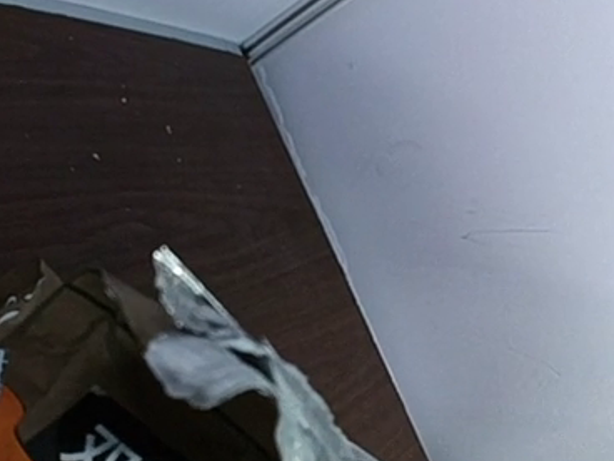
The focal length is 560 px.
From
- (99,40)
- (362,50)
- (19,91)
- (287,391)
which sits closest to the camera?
(287,391)

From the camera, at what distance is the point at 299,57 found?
31.05 inches

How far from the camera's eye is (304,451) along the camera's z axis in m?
0.085

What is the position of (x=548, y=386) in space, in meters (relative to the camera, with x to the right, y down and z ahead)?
(0.314, 0.206, 0.670)

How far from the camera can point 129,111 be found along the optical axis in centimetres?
52.1

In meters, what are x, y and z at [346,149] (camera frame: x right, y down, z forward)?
(0.054, -0.112, 0.770)

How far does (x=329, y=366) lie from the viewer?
0.611m

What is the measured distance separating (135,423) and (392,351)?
0.698 metres

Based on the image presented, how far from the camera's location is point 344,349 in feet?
2.126

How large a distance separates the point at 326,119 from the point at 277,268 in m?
0.264

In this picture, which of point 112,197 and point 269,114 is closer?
point 112,197

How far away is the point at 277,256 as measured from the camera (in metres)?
0.624

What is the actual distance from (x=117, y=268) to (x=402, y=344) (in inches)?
17.81

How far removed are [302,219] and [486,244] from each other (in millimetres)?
236

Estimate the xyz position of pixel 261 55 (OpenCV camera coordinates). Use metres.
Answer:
(-0.069, -0.259, 0.807)

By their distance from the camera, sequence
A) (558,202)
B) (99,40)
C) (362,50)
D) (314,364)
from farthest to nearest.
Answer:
1. (362,50)
2. (558,202)
3. (314,364)
4. (99,40)

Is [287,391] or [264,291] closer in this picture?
[287,391]

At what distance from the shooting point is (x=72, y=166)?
43.7 cm

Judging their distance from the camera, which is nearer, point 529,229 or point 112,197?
point 112,197

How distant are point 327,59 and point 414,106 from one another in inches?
5.74

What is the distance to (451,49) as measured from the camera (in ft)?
2.256

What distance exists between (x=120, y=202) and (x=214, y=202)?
0.412ft

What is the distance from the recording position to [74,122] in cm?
45.6
